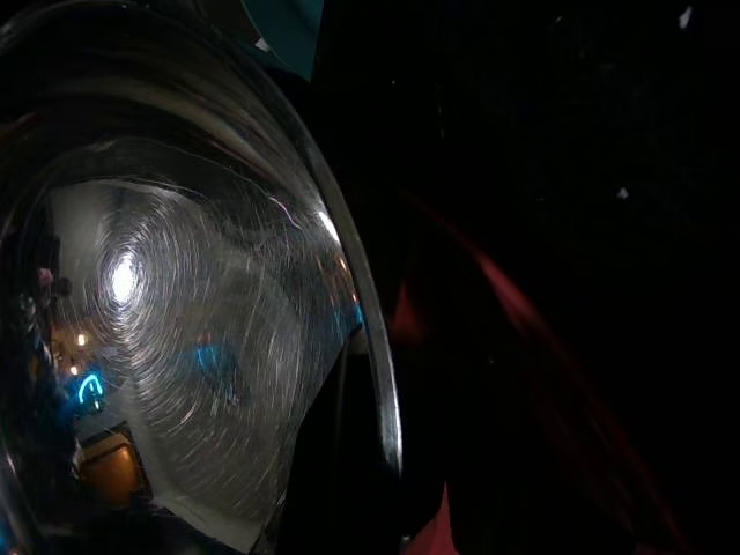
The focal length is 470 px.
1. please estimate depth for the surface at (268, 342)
5.0 inches.
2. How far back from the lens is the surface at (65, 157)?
5.4 inches.
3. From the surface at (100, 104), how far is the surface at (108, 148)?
0.6 inches.
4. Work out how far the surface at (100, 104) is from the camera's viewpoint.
4.7 inches.
